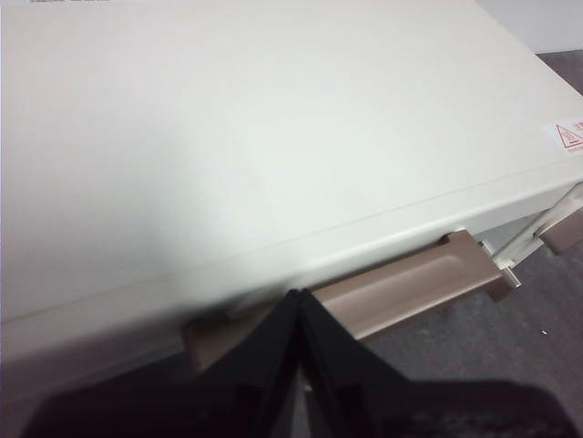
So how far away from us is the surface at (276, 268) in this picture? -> About 5.8 inches
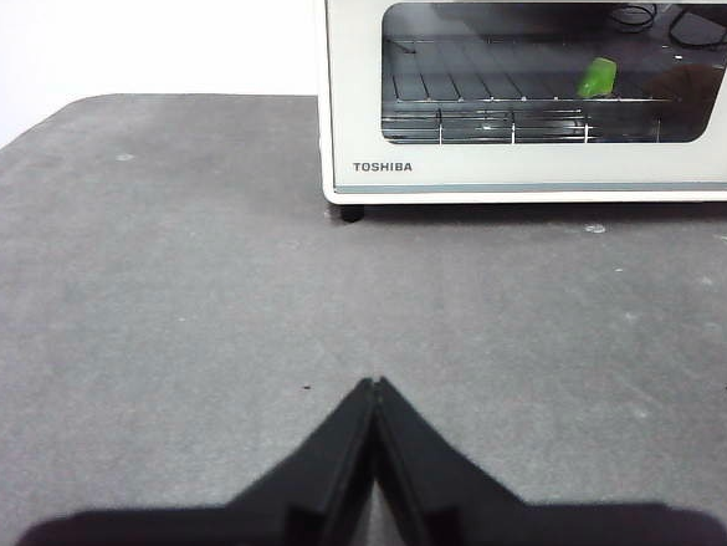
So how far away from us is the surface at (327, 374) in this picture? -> About 11.8 inches
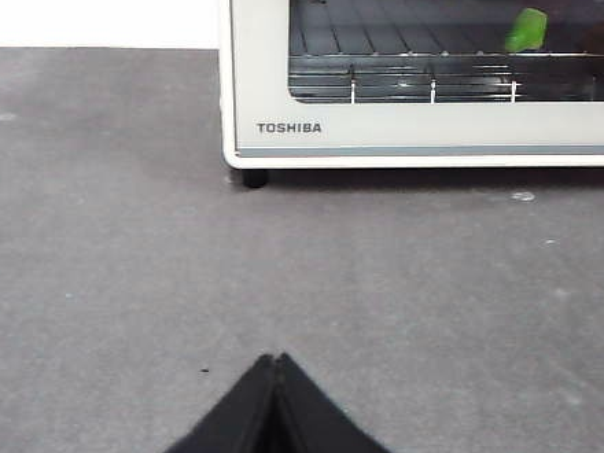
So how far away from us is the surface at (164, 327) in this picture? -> About 12.4 inches
